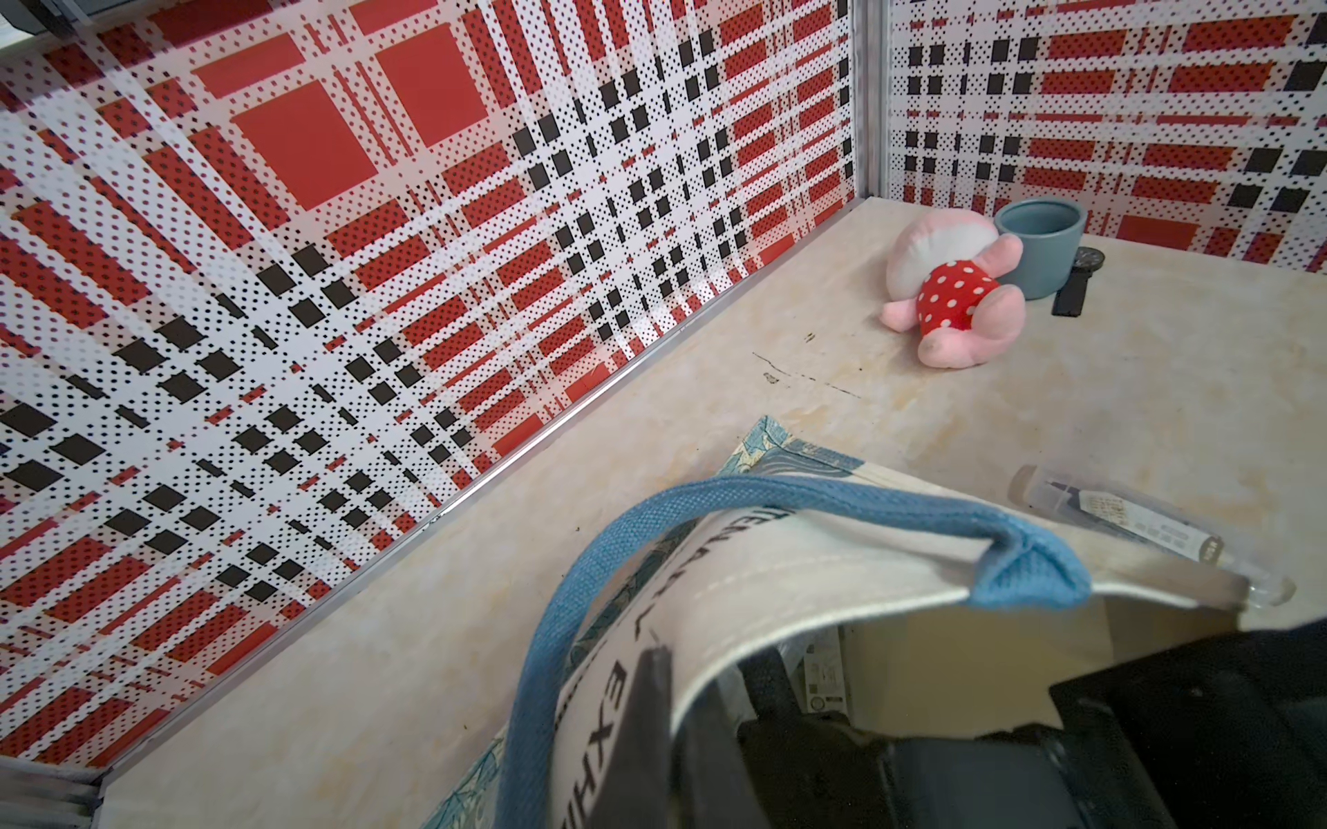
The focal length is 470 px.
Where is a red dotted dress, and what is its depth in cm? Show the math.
Pixel: (956, 289)
Edge pixels: (923, 283), (971, 314)
Size in pixels = sqrt((971 - 923)^2 + (314 - 283)^2) = 57 px
Physical size ≈ 5.4 cm
Distance from the camera = focal length * physical size / size in pixels = 470 * 5.4 / 57 = 44.5 cm
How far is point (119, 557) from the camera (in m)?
0.43
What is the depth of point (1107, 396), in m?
0.40
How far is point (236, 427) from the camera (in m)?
0.44
